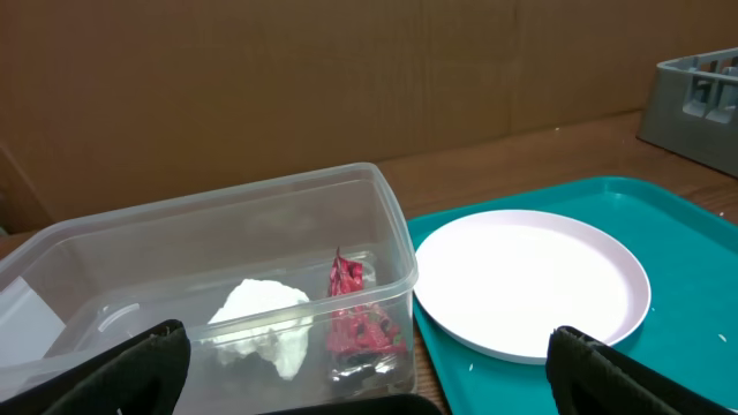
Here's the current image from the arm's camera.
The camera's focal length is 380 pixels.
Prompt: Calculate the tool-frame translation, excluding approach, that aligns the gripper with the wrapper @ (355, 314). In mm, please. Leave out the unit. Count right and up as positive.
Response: (-7, -70)

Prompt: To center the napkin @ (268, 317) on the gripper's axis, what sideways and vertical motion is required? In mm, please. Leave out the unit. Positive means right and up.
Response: (-54, -68)

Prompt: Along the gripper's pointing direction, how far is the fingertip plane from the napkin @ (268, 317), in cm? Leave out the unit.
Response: 8.3

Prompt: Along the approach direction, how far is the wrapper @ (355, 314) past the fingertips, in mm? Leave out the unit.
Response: 89

